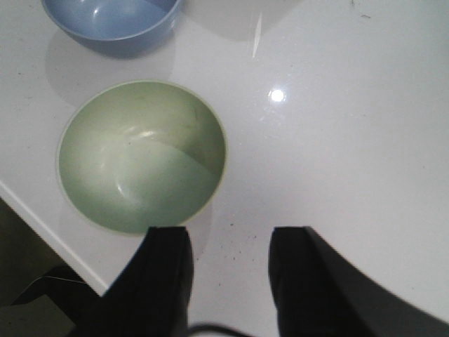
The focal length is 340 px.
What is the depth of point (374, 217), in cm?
32.2
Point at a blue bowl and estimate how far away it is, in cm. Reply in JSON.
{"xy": [125, 27], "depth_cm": 38.8}
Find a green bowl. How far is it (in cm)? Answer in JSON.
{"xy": [142, 149], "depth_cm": 32.2}
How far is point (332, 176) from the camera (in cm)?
33.4
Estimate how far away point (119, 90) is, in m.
0.288
